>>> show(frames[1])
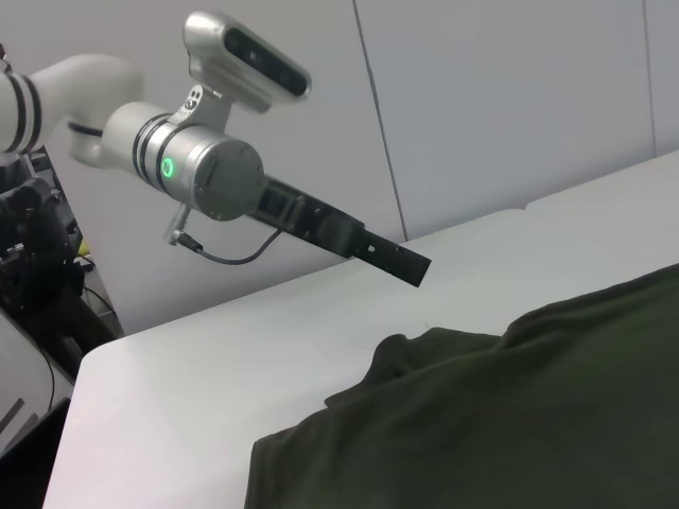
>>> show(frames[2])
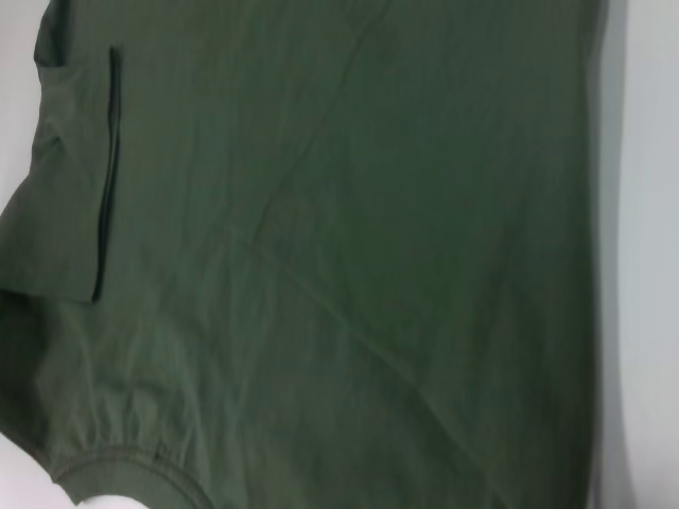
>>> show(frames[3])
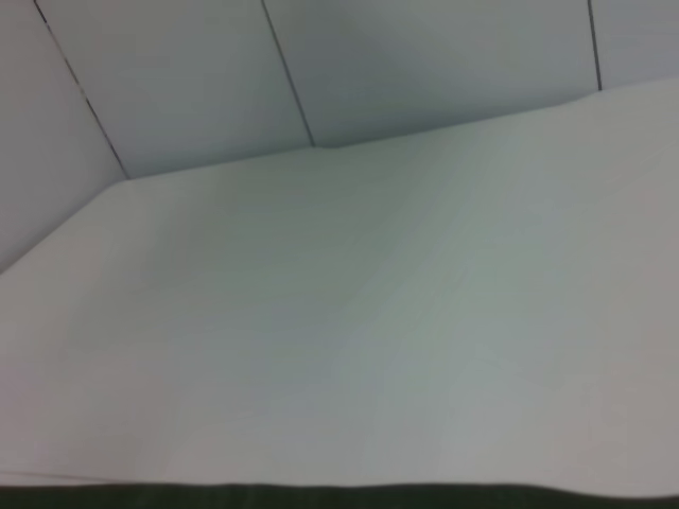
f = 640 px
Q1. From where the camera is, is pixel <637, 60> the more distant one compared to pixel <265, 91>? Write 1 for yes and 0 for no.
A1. 0

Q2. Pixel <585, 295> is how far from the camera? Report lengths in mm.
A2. about 474 millimeters

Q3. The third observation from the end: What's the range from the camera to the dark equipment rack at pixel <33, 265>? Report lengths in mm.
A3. about 1477 millimeters

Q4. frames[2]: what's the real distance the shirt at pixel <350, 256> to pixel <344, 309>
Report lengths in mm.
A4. about 23 millimeters

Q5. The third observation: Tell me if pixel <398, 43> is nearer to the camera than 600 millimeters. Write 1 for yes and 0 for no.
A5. 0

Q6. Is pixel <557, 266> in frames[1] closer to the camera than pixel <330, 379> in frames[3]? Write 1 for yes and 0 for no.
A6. 0

